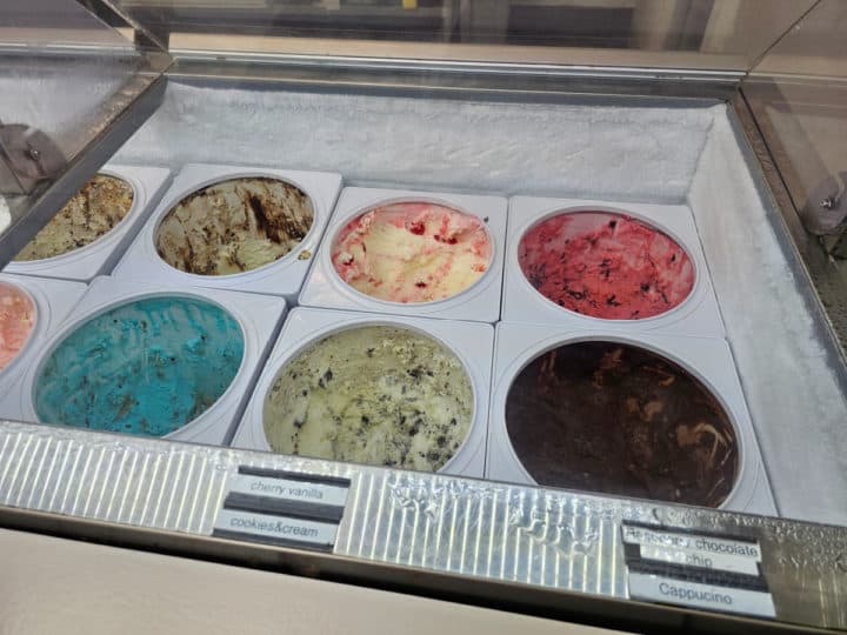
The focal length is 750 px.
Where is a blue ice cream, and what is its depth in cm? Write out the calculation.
Pixel: (141, 367)
Edge pixels: (33, 398), (242, 336)
Apparent size = sqrt((242 - 33)^2 + (398 - 336)^2) = 218 px
Real size ≈ 23.3 cm
Depth = focal length * real size / apparent size = 750 * 23.3 / 218 = 80.2 cm
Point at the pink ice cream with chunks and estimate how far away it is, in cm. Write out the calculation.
Pixel: (605, 265)
Edge pixels: (520, 248), (692, 281)
Apparent size = sqrt((692 - 520)^2 + (281 - 248)^2) = 175 px
Real size ≈ 20.5 cm
Depth = focal length * real size / apparent size = 750 * 20.5 / 175 = 87.9 cm
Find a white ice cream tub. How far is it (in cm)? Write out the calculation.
Pixel: (665, 346)
Edge pixels: (495, 369), (752, 423)
Apparent size = sqrt((752 - 495)^2 + (423 - 369)^2) = 263 px
Real size ≈ 24.8 cm
Depth = focal length * real size / apparent size = 750 * 24.8 / 263 = 70.7 cm
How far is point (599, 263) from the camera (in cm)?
88.8
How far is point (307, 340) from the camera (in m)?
0.746
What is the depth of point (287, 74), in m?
0.828
